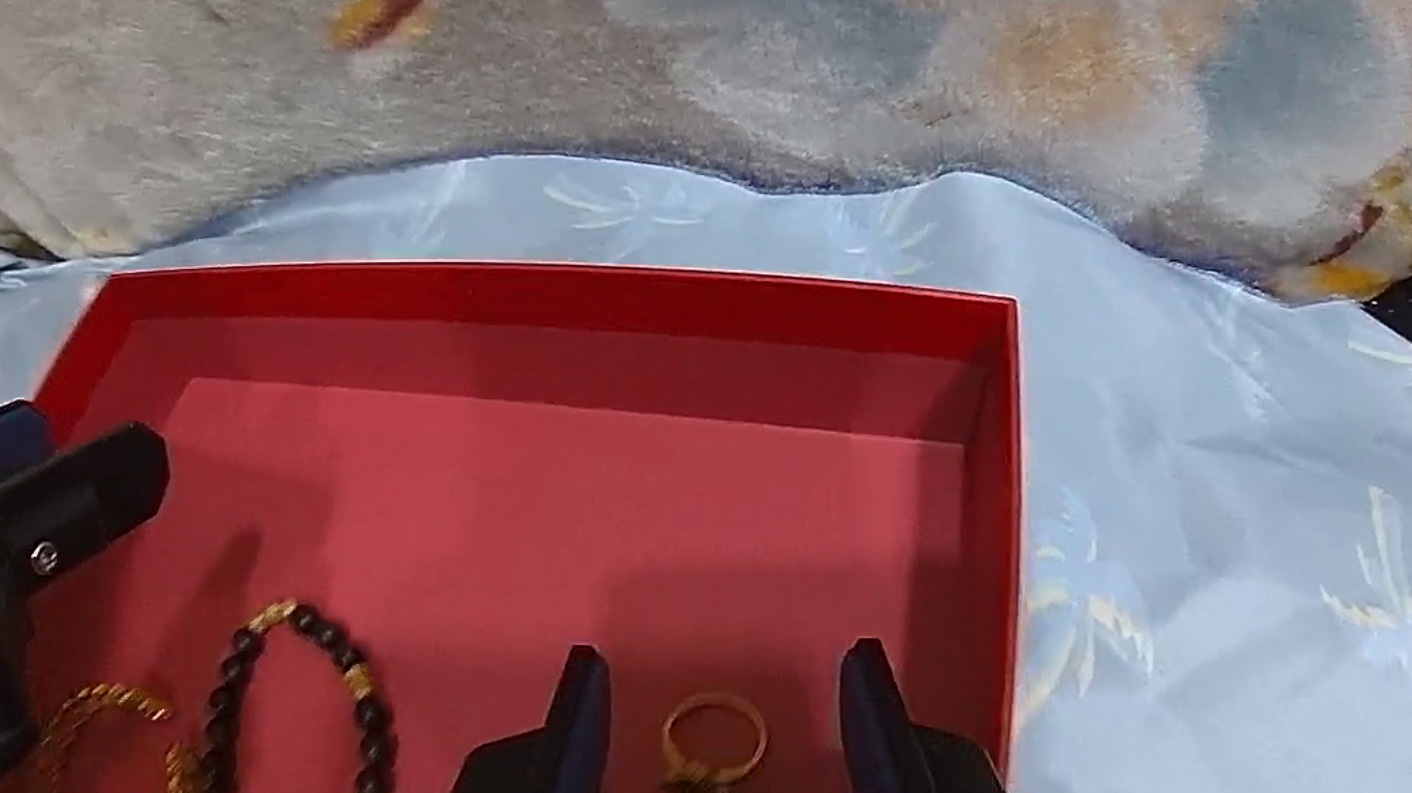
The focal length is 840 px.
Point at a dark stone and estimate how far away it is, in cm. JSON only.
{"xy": [715, 748], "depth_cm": 15.8}
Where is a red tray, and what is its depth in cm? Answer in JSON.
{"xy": [1000, 501], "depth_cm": 13.5}
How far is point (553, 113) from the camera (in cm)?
24.2
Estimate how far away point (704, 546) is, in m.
0.182
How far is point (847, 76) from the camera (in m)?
0.208
